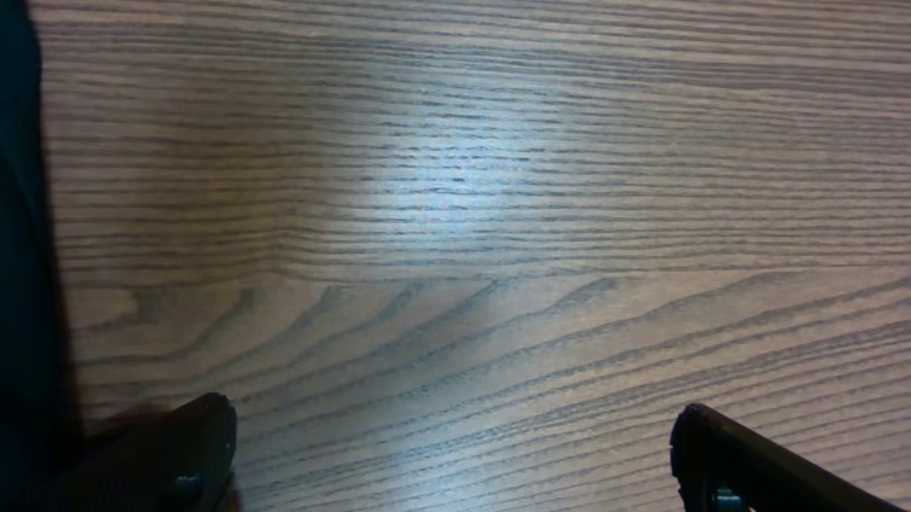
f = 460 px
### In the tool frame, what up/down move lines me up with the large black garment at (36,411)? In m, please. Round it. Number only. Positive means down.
0.04

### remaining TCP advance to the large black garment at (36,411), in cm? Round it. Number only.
4

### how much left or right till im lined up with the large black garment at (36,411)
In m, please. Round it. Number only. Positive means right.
-0.13

